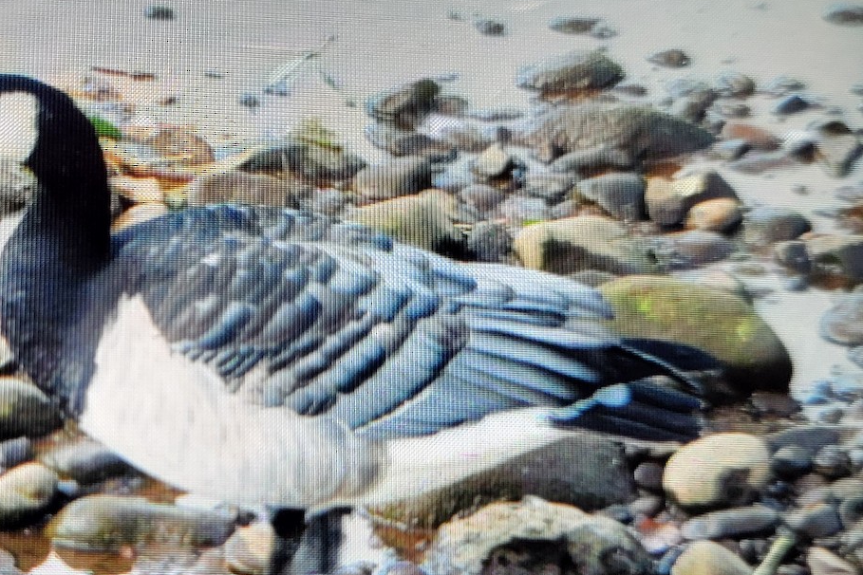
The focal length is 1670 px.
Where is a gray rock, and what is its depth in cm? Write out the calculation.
Pixel: (540, 528)
Endpoints: (434, 540), (643, 549)
Span in pixels = √((643 - 434)² + (549 - 540)²) = 209 px
Physical span ≈ 13.8 cm
Depth = focal length × physical span / span in pixels = 1670 × 13.8 / 209 = 110.3 cm
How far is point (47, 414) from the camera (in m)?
1.078
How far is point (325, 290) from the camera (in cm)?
108.7
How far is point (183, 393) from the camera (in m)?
1.061
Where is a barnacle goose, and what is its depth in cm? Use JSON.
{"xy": [283, 337], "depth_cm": 107.4}
